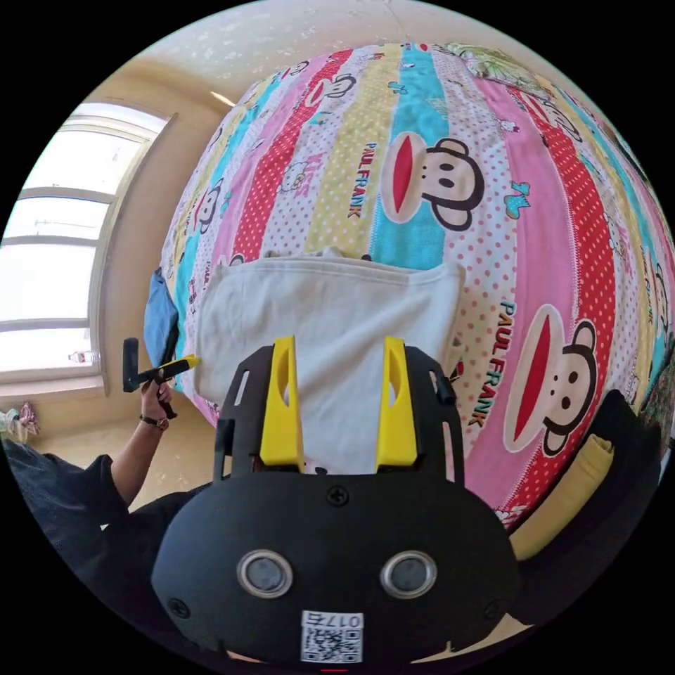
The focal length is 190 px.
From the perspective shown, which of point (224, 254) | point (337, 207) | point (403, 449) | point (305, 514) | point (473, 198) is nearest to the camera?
point (305, 514)

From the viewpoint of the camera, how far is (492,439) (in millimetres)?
208

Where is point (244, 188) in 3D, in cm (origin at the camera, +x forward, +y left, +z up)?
(39.2, 24.5, 41.6)

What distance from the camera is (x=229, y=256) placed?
414 millimetres

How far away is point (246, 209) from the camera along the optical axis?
38.8cm

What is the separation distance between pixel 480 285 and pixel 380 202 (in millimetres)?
199

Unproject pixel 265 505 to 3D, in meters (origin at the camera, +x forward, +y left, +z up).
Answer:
(0.041, 0.019, -0.044)

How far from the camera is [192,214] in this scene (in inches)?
20.45

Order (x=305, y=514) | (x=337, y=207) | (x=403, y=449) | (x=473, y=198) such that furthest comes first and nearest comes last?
(x=337, y=207), (x=473, y=198), (x=403, y=449), (x=305, y=514)

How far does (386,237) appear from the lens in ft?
0.874

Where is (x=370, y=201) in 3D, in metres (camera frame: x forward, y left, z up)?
(0.269, -0.056, 0.235)

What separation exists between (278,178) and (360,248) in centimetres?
29.4

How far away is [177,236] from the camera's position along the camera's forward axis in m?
0.566

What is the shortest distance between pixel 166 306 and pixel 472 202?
91.7cm

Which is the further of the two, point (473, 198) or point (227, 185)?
point (227, 185)

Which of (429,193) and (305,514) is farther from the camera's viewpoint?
(429,193)

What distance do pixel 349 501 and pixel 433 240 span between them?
0.310 m

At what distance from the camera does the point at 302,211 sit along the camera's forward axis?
0.323 m

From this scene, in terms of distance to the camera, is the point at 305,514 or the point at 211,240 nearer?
the point at 305,514

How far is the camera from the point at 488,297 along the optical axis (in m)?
0.216

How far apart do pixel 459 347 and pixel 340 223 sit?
0.267 metres

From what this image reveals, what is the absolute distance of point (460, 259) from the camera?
0.228 meters
